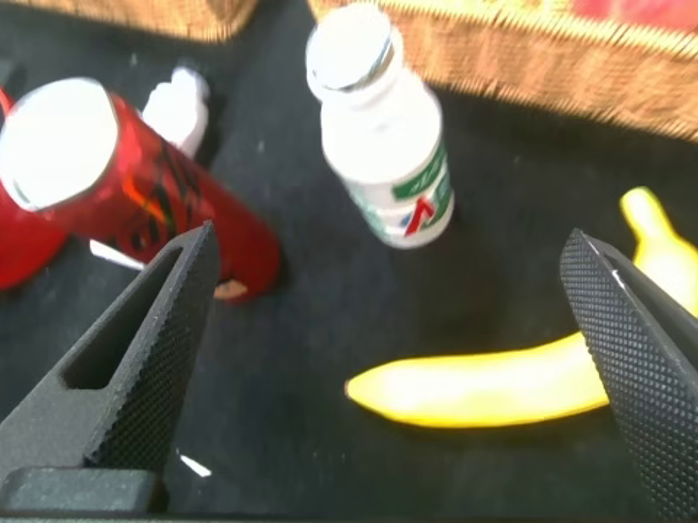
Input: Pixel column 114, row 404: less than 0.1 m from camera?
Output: yep
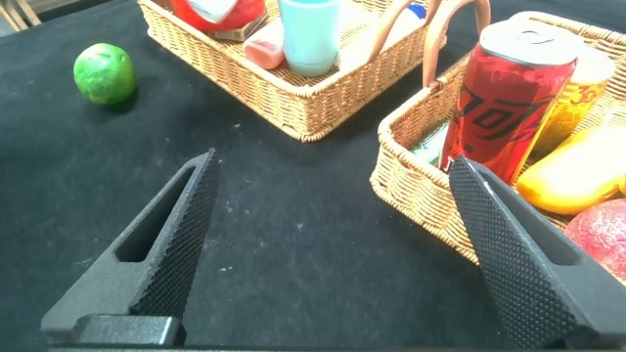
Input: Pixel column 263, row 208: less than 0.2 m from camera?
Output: nope
